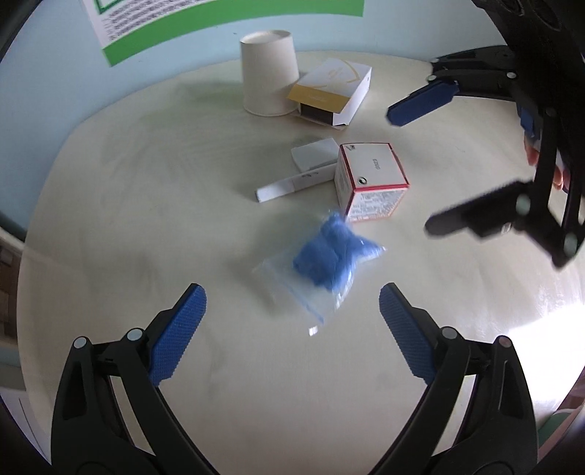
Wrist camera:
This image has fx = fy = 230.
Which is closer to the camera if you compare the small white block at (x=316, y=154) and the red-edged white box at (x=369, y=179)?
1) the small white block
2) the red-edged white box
2) the red-edged white box
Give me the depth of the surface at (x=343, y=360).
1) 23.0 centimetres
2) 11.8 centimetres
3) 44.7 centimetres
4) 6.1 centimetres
2) 11.8 centimetres
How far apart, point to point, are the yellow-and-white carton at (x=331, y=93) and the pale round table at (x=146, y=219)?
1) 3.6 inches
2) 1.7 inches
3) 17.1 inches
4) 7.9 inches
4) 7.9 inches
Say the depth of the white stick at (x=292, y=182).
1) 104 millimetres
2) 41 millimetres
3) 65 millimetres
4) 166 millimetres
4) 166 millimetres
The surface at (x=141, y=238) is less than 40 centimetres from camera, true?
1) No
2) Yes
2) Yes
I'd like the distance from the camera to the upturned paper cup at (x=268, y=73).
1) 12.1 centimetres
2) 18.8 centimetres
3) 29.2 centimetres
2) 18.8 centimetres
